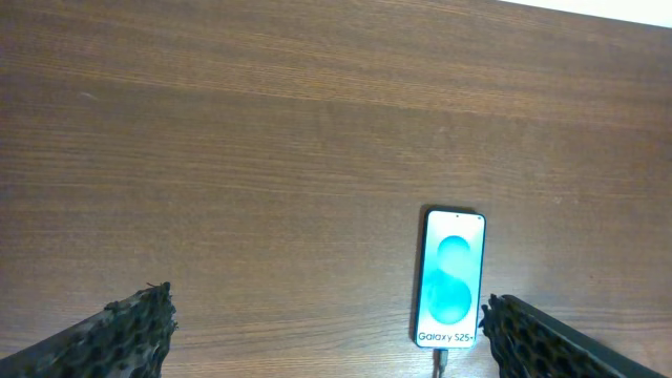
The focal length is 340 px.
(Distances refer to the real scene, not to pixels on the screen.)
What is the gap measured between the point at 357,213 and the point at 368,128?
0.320 ft

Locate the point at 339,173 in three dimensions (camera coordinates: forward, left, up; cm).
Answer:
(38.1, -0.3, 1.8)

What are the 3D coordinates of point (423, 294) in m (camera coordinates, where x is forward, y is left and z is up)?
(0.389, -0.100, -0.120)

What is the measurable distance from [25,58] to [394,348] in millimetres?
480

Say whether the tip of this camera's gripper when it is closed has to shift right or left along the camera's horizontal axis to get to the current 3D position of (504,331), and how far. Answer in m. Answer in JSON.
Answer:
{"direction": "right", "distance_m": 0.047}

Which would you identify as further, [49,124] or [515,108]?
[515,108]

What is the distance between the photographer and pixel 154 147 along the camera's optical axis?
1.129 ft

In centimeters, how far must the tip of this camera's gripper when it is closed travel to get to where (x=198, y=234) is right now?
29.1

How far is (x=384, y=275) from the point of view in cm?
38.8

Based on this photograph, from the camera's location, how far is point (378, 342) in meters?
0.384

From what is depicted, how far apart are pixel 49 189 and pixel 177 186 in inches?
4.56

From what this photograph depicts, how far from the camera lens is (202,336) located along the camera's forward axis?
348 millimetres

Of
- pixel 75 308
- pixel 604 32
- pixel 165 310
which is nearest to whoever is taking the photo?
pixel 165 310

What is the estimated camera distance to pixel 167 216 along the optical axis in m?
0.345

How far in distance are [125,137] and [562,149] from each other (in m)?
0.517

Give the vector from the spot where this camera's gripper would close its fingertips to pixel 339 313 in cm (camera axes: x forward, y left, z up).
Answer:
(28.1, -0.4, -10.3)

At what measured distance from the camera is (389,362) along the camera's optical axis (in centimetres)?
38.6

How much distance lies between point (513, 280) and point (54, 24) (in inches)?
22.61

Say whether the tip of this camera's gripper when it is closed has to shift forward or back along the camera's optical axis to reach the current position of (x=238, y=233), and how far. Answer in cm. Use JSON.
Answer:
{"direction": "forward", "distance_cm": 26.3}

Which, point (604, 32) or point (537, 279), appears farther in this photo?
point (604, 32)

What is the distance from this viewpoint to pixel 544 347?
0.248 ft

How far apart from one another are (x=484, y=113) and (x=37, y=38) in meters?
0.484

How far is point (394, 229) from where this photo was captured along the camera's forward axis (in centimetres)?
39.2

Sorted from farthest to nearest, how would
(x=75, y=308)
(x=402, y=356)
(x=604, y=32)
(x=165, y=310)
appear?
(x=604, y=32) → (x=402, y=356) → (x=75, y=308) → (x=165, y=310)

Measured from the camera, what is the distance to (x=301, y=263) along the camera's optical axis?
37.0 centimetres

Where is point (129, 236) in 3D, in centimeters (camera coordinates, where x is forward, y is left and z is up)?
(33.7, 20.6, -4.7)
